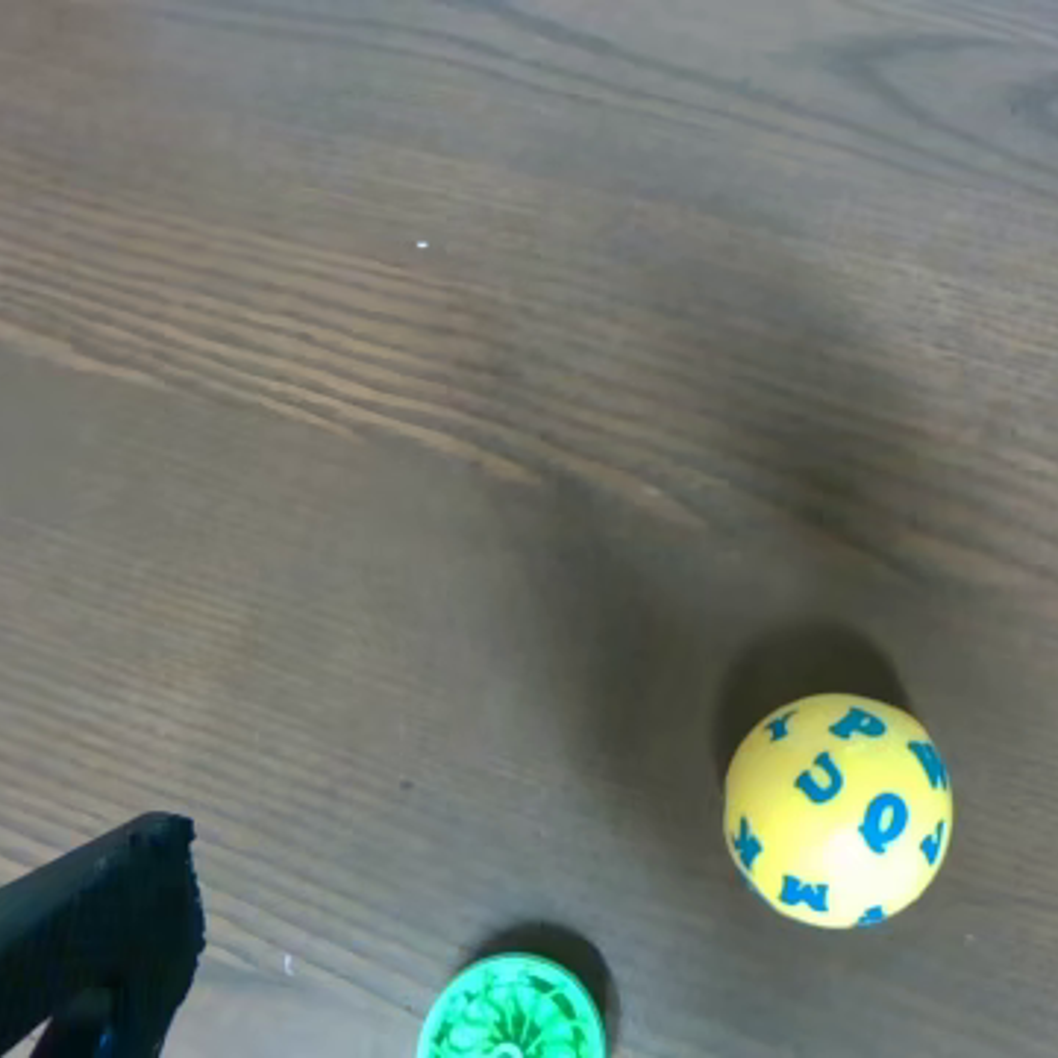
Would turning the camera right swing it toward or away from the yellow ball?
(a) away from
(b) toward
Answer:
b
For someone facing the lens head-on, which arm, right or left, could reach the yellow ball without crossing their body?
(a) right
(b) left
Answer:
b
